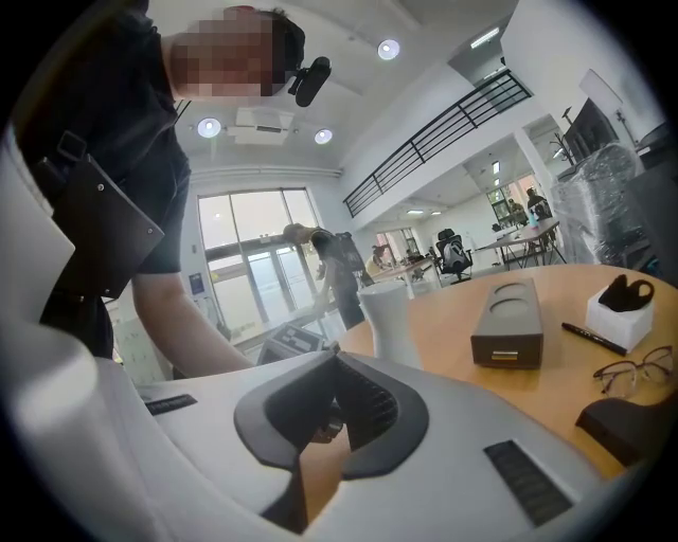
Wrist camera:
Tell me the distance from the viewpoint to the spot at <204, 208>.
The depth is 4.42 meters.
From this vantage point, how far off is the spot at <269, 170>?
Looks like 5.28 meters.
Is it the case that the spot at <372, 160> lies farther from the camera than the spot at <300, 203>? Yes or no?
No.
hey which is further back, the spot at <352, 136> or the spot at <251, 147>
The spot at <352, 136>, by depth.
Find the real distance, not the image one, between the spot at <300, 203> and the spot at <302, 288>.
About 3.66 meters, straight-line.
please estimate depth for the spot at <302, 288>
It's 6.01 meters away.
